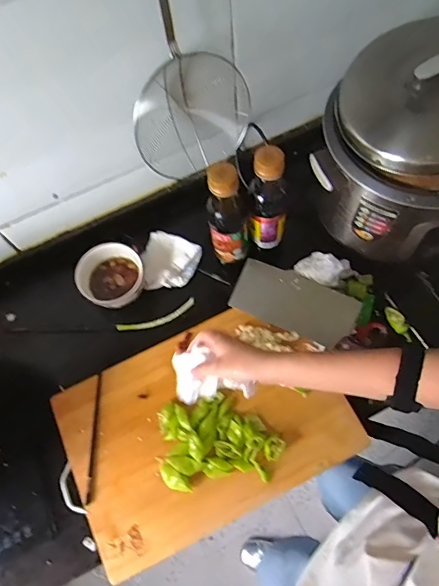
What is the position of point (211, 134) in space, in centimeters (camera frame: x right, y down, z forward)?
(-1.3, -26.5, 72.1)

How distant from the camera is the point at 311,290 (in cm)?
73.6

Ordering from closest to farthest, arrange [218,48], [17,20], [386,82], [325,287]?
[17,20] < [386,82] < [218,48] < [325,287]

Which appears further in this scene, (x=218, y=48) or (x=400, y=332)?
(x=400, y=332)

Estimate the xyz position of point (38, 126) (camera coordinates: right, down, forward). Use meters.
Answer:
(-0.257, -0.237, 0.623)

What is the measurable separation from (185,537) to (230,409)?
0.196 meters

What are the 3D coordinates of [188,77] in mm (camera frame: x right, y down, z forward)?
(-45, -319, 642)

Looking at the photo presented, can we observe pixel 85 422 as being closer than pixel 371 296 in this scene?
Yes

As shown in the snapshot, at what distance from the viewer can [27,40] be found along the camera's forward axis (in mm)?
528

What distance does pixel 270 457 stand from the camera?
0.636m

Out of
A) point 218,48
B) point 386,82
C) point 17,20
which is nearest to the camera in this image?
point 17,20

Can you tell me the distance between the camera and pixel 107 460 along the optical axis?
0.667 meters

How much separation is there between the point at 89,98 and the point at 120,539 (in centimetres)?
63.9

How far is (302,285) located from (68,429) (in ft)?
1.498

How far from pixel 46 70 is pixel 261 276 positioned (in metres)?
0.436

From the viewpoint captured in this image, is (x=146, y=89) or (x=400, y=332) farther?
(x=400, y=332)

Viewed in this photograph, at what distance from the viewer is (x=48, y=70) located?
1.857ft

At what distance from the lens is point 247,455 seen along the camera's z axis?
25.28 inches

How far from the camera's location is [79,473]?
65.9cm

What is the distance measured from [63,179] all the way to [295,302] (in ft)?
1.449

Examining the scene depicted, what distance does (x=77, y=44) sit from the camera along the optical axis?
1.804 ft

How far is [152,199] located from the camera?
0.850 meters

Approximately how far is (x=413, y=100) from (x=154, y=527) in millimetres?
708
